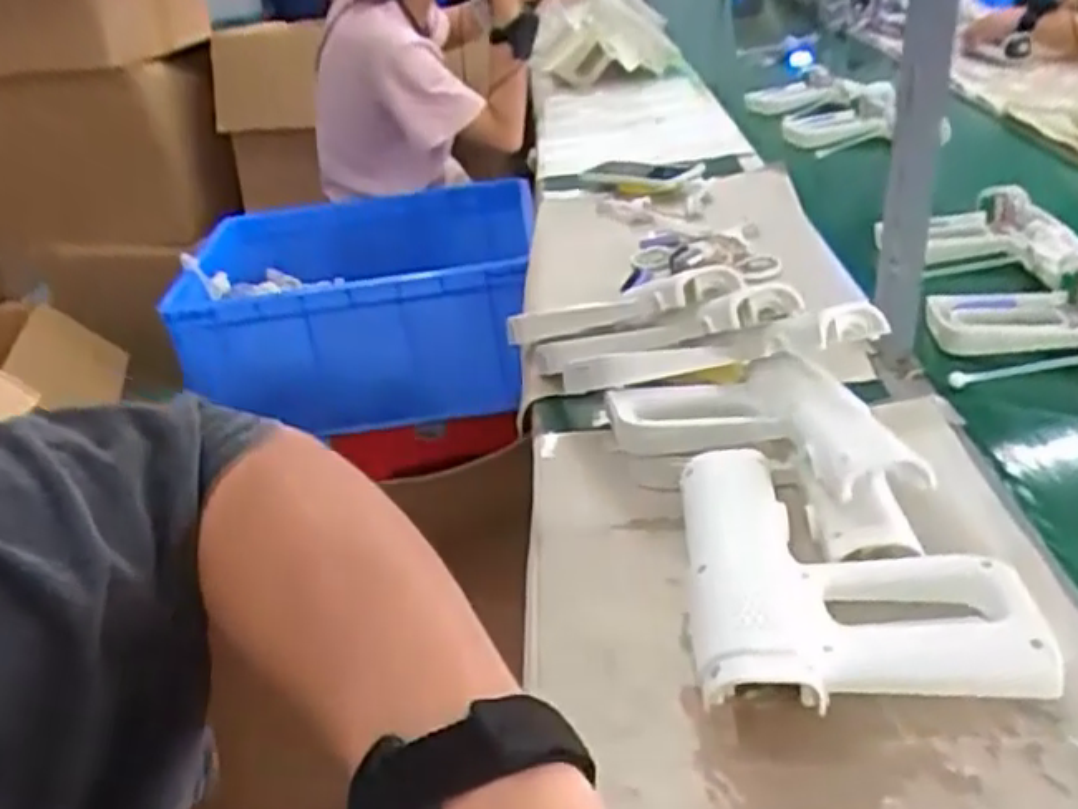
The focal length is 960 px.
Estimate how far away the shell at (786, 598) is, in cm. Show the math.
Edges: (687, 626), (1050, 626)
Real size ≈ 21.8 cm
Size in pixels = 1050 - 687 = 363 px
Distance from the camera = focal length · real size / size in pixels = 960 · 21.8 / 363 = 57.7 cm
